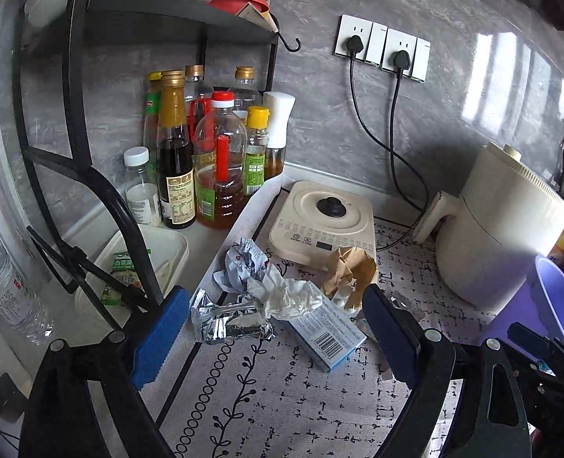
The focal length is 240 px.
The distance from the camera to the spot at (119, 341) is 6.3cm.
In camera coordinates, the spot at (185, 221) has a depth of 37.5cm.
When the spot at (256, 340) and the spot at (463, 245) are compared by distance to the camera, the closer is the spot at (256, 340).
The spot at (85, 194) is at a depth of 26.8cm.
Between the spot at (314, 165) and the spot at (78, 158), the one more in the foreground is the spot at (78, 158).
A string stretched from the spot at (463, 245) to the spot at (85, 194) would measure 61.0cm.
